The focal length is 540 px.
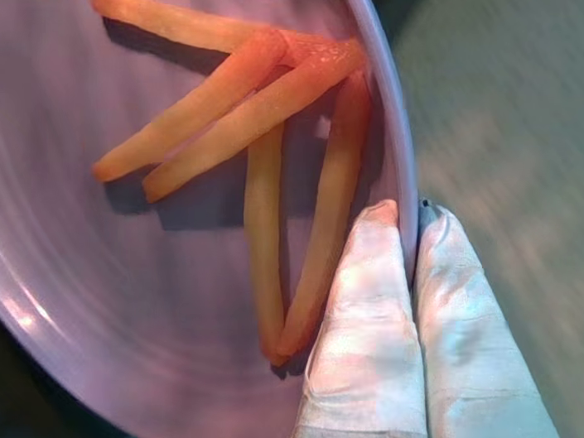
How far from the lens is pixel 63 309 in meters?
0.208

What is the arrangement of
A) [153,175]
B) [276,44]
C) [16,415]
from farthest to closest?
[16,415]
[153,175]
[276,44]

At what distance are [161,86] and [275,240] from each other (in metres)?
0.064

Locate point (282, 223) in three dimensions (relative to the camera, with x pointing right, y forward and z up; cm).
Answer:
(-0.2, 16.7, -0.1)

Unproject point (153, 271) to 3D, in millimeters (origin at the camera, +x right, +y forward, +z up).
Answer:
(-49, 199, -19)

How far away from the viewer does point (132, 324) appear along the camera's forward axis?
203 mm

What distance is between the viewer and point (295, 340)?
163 millimetres

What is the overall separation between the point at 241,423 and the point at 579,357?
14.0 cm

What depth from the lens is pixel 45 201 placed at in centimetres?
20.9

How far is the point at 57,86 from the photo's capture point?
0.197 meters

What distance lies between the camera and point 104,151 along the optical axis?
199 mm

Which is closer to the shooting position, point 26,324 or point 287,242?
point 287,242

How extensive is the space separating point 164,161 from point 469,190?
119 mm

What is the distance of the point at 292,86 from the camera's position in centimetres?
14.3

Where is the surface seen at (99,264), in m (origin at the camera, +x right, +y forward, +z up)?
(-0.071, 0.206, -0.017)

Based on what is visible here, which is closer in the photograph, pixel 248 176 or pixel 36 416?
pixel 248 176

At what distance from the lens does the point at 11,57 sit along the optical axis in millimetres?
196

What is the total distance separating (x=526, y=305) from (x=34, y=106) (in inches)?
8.01

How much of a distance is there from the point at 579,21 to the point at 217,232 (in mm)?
146

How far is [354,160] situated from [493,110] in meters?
0.090

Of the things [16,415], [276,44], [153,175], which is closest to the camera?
[276,44]

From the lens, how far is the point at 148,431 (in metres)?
0.183

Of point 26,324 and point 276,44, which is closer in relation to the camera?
point 276,44
